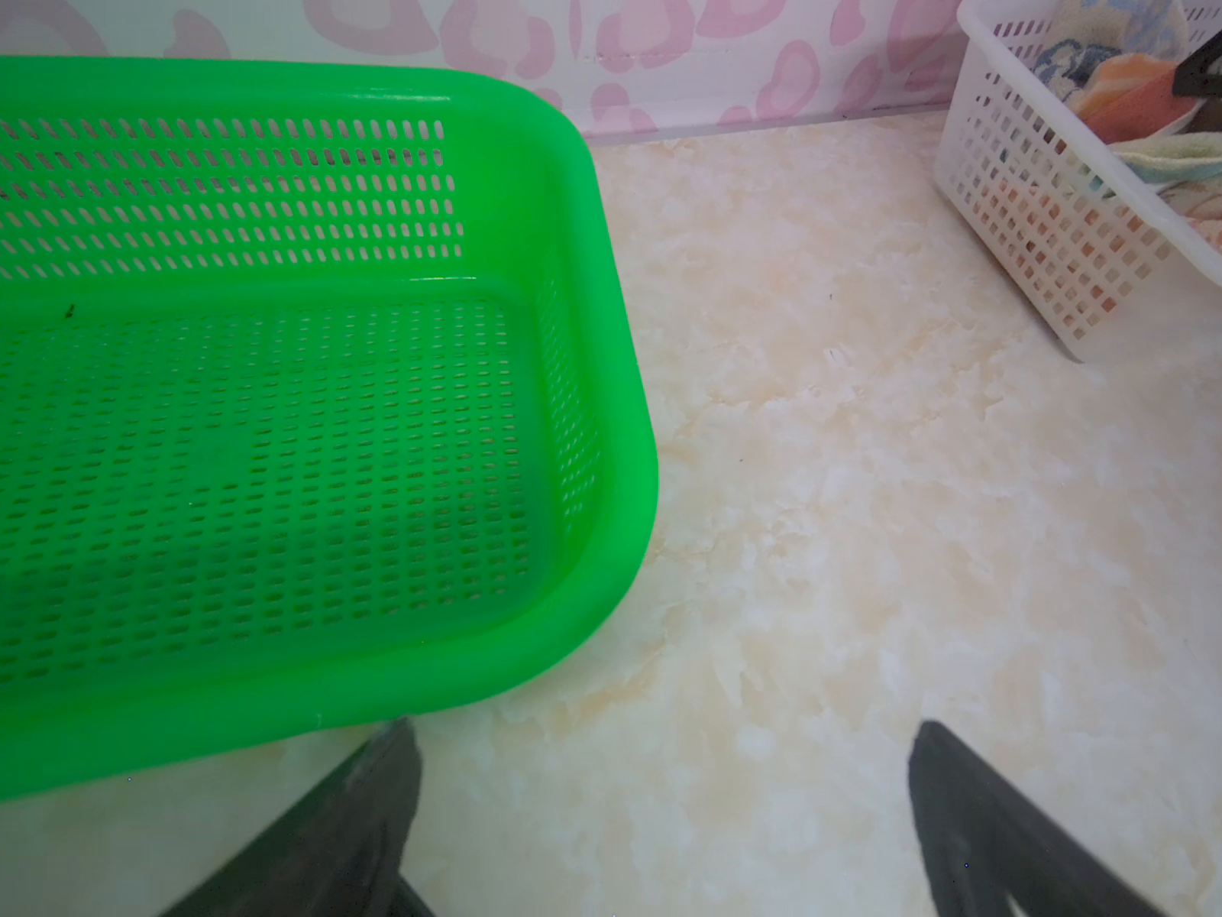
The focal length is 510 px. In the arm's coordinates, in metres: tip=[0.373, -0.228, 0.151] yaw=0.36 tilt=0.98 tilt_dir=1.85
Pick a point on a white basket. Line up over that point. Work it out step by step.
White basket: pixel (1123, 278)
Where the gripper would land: (613, 759)
Error right in the picture ≈ 0.285 m
Error up in the picture ≈ 0.225 m
Picture right, in the arm's axes = (cos(yaw), sin(yaw)) = (cos(0.36), sin(0.36)) = (0.936, 0.352)
Picture up, in the arm's axes = (-sin(yaw), cos(yaw)) = (-0.352, 0.936)
Move = error right × picture right + error up × picture up = 0.285 × (0.936, 0.352) + 0.225 × (-0.352, 0.936) = (0.188, 0.311) m
Target = tip + move = (0.373, -0.228) + (0.188, 0.311) = (0.561, 0.083) m
Distance to move = √(0.188² + 0.311²) = 0.363 m
Lined up already (within 0.02 m)? 0.363 ≥ 0.02, so no
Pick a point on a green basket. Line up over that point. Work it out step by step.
Green basket: pixel (304, 456)
Where the gripper would land: (613, 759)
Error right in the picture ≈ -0.155 m
Error up in the picture ≈ 0.122 m
Picture right, in the arm's axes = (cos(yaw), sin(yaw)) = (cos(0.36), sin(0.36)) = (0.936, 0.352)
Picture up, in the arm's axes = (-sin(yaw), cos(yaw)) = (-0.352, 0.936)
Move = error right × picture right + error up × picture up = -0.155 × (0.936, 0.352) + 0.122 × (-0.352, 0.936) = (-0.188, 0.060) m
Target = tip + move = (0.373, -0.228) + (-0.188, 0.060) = (0.185, -0.168) m
Distance to move = √((-0.188)² + 0.060²) = 0.197 m
Lined up already (within 0.02 m)? 0.197 ≥ 0.02, so no
